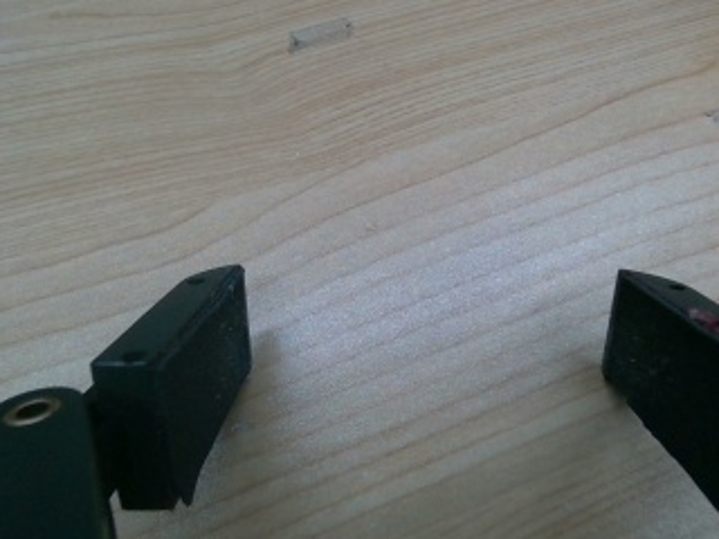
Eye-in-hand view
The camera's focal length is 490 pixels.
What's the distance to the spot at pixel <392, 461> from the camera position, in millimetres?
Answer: 98
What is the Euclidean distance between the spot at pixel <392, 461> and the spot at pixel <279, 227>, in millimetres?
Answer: 62
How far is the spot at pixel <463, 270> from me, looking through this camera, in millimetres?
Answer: 118
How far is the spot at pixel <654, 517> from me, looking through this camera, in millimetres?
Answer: 92
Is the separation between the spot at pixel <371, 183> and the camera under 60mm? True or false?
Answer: False.
